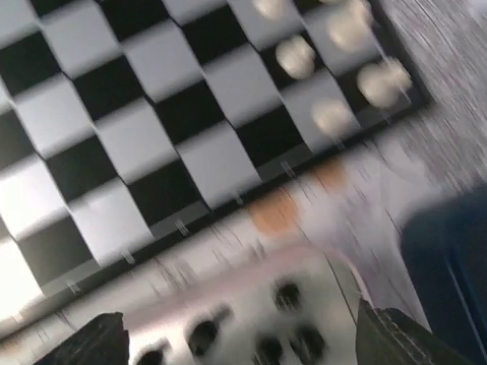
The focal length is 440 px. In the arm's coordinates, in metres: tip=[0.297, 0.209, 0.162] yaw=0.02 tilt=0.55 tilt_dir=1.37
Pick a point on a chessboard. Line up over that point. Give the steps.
Chessboard: at (151, 69)
Going straight down, the gripper lands at: (219, 264)
Offset right in the image ≈ -0.037 m
Offset up in the image ≈ 0.106 m
Image right, in the arm's axes = (cos(yaw), sin(yaw)) = (cos(0.02), sin(0.02)) = (1.000, 0.020)
Image up, in the arm's axes = (-sin(yaw), cos(yaw)) = (-0.020, 1.000)
Move = offset right * image right + offset up * image up = -0.037 * (1.000, 0.020) + 0.106 * (-0.020, 1.000) = (-0.039, 0.105) m
Goal = tip + move = (0.297, 0.209) + (-0.039, 0.105) = (0.258, 0.314) m
Length of the move = sqrt((-0.039)^2 + 0.105^2) = 0.112 m
Lined up before moving (within 0.02 m)? 0.112 >= 0.02, so no
